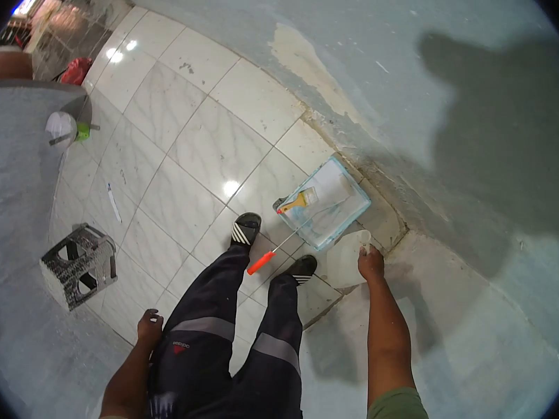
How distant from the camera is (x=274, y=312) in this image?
30.37 inches

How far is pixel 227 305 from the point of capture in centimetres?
67.2

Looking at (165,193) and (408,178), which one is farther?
(165,193)

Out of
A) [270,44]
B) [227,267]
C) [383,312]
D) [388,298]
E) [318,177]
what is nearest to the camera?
[383,312]

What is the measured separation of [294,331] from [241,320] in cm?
60.8

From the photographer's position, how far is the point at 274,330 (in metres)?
0.67

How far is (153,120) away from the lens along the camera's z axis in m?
0.89

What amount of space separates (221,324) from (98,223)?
44.54 inches

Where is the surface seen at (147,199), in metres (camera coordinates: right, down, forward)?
(-0.703, -0.056, 0.996)

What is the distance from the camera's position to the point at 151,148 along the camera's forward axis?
36.50 inches

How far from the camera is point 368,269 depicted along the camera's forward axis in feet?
1.85

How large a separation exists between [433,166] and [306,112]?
61.3cm

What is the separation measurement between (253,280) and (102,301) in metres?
1.38

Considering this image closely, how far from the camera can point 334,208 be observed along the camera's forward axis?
94.2 cm

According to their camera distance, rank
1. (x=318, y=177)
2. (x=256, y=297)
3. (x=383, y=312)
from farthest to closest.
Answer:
(x=256, y=297), (x=318, y=177), (x=383, y=312)

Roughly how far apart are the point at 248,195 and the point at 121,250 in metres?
0.92

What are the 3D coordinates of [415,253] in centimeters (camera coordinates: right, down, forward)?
(67.3, 21.5, 90.4)

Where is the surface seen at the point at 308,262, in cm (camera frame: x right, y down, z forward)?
(14.5, 26.3, 105.0)

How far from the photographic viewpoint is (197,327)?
0.51 meters

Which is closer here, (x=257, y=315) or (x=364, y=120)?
(x=364, y=120)

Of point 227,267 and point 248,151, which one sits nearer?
point 227,267

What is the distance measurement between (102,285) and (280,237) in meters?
1.20

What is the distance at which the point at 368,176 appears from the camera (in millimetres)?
928
